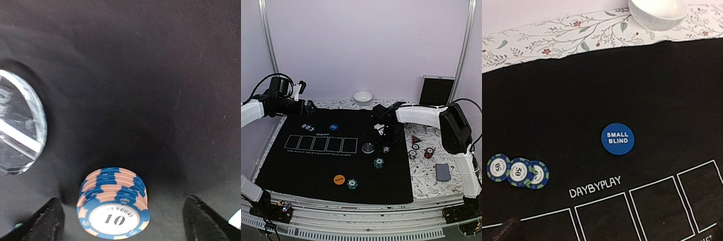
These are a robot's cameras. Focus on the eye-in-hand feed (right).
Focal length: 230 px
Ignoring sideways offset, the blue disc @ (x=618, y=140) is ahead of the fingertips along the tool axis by 225 mm.
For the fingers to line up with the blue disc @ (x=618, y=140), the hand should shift 2 mm to the left.
